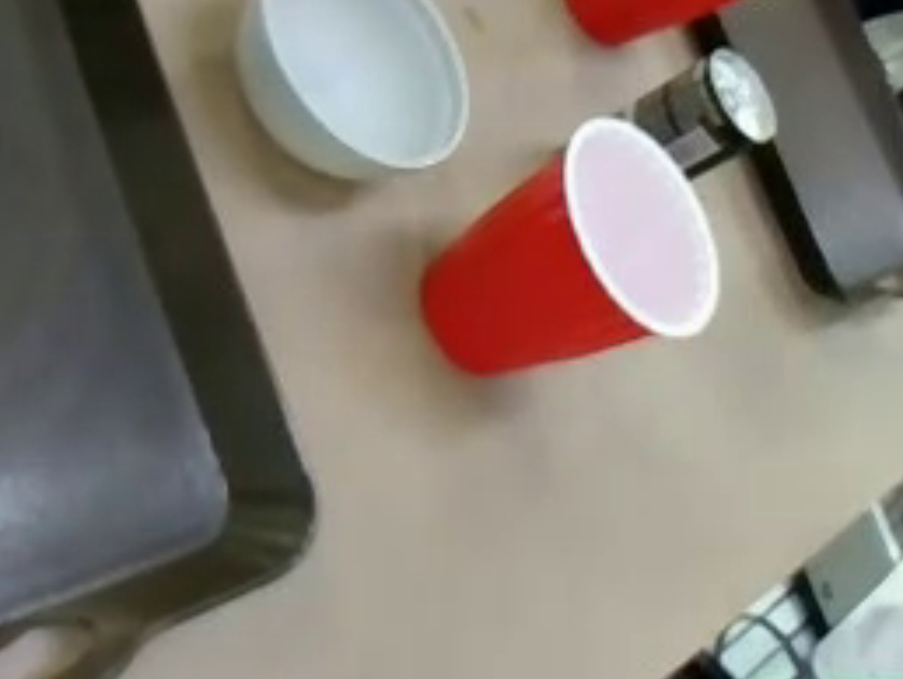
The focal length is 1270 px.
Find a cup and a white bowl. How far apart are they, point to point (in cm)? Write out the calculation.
Cup: pixel (600, 257), depth ≈ 50.0 cm
White bowl: pixel (351, 64), depth ≈ 57.2 cm
Gap in the image plane ≈ 14.0 cm
Depth gap = 57.2 - 50.0 = 7.2 cm
Total distance = √(gap in the image plane² + depth gap²) = √(14.0² + 7.2²) = 15.7 cm
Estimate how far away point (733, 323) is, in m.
0.770
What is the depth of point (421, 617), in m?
0.491
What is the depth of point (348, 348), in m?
0.521
